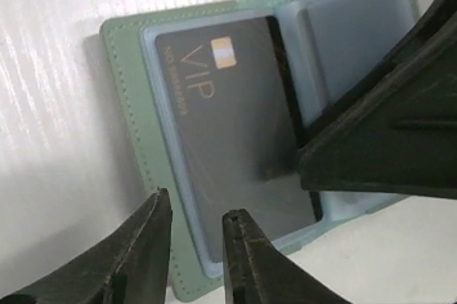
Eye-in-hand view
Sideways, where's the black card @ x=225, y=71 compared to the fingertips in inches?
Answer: That's 0.4 inches right.
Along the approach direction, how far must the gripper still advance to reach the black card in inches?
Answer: 2.7 inches or so.
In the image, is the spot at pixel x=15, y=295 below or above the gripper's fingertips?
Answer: The spot at pixel x=15, y=295 appears below the gripper's fingertips in the image.
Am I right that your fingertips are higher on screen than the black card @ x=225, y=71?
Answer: No.
